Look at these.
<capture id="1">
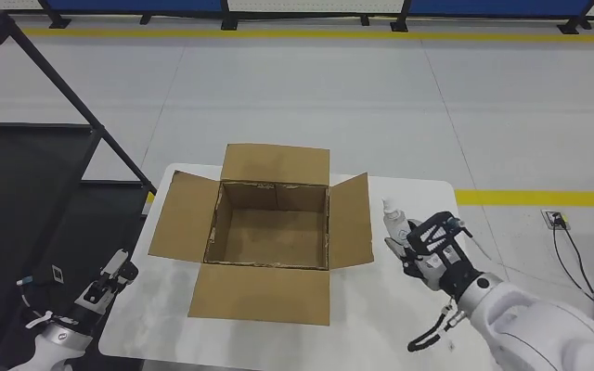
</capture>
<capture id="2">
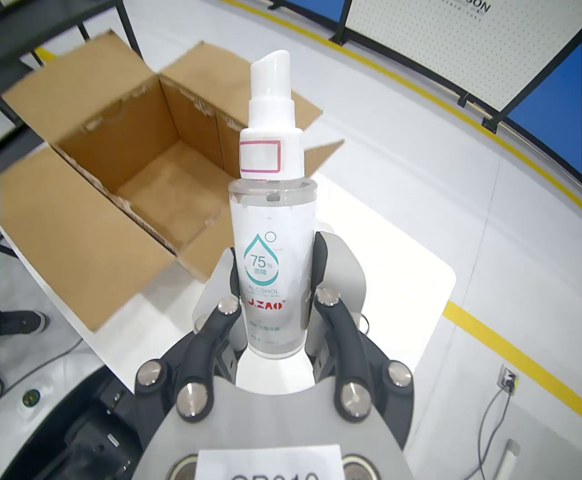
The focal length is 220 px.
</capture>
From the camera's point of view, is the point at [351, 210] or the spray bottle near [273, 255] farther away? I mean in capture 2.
The point at [351, 210].

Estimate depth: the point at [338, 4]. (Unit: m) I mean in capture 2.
Approximately 1.467 metres.

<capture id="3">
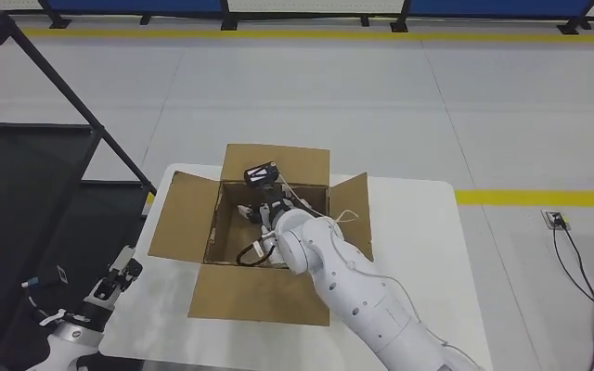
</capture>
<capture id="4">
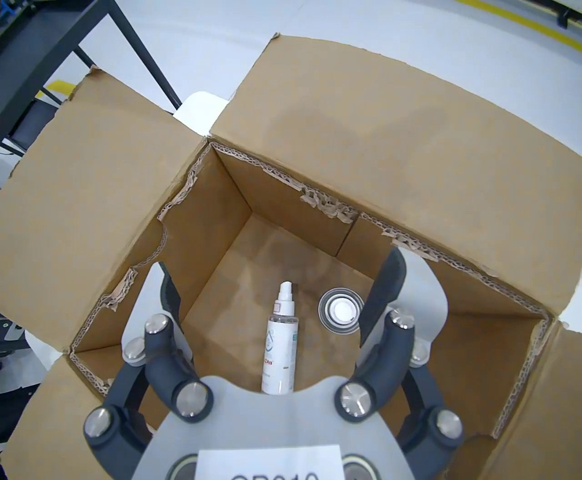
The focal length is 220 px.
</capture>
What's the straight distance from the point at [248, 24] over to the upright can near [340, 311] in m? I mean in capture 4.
Approximately 1.727 metres.

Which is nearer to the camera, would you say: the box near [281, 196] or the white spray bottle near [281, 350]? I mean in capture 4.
The box.

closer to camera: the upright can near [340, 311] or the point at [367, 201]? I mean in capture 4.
The point at [367, 201].

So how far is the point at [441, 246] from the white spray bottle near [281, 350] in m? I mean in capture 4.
Approximately 0.202 metres.

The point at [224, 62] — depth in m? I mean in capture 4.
Approximately 1.186 metres.

